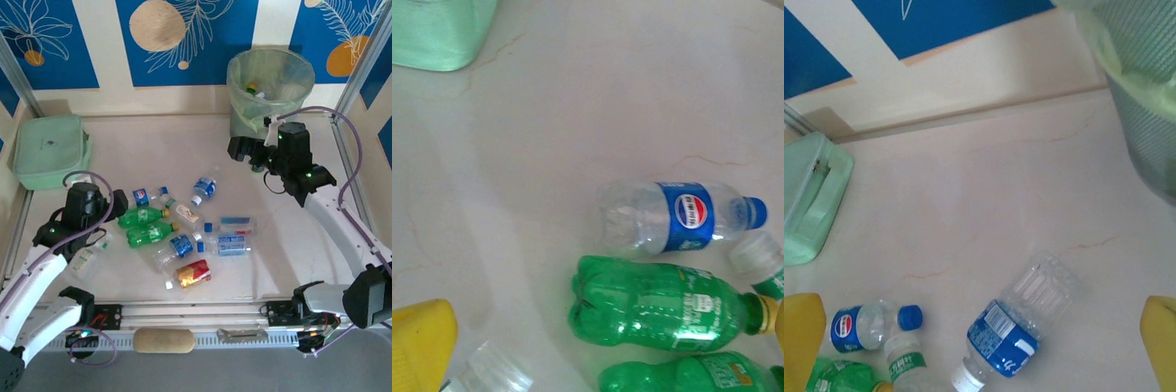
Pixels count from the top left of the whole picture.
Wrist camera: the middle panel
How far would the fingers have to move in a straight line to touch the green bottle at (x=666, y=309)? Tell me briefly. -> About 12.6 cm from the green bottle at (x=666, y=309).
